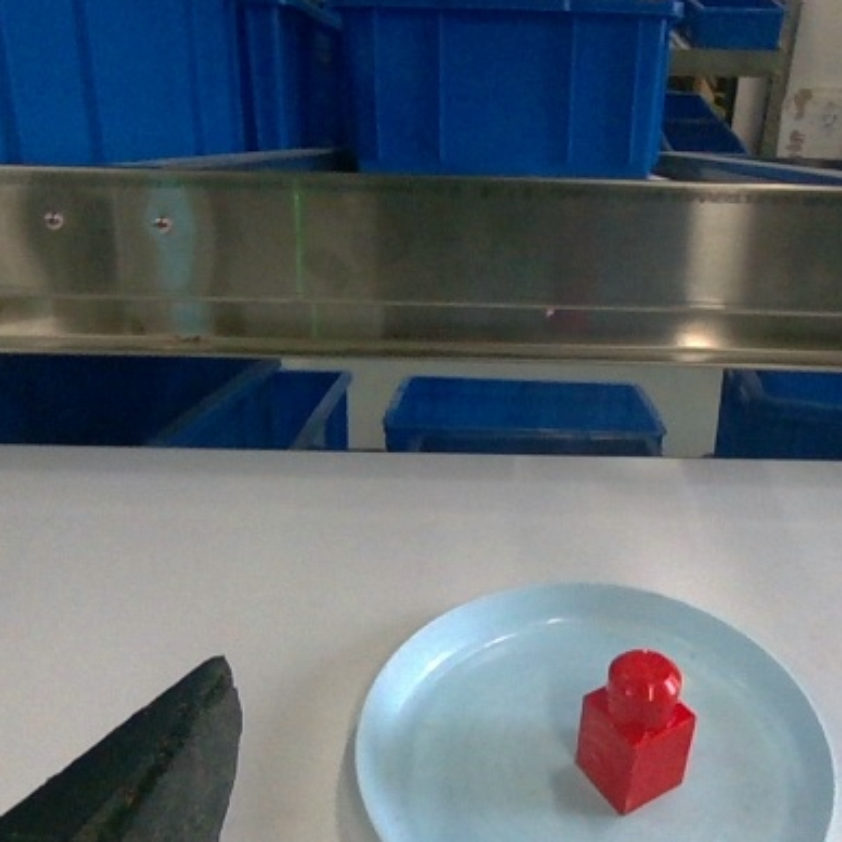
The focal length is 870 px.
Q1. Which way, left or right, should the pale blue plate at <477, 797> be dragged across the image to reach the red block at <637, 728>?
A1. right

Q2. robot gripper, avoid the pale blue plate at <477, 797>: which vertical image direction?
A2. up

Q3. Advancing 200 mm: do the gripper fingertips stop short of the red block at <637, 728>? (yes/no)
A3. no

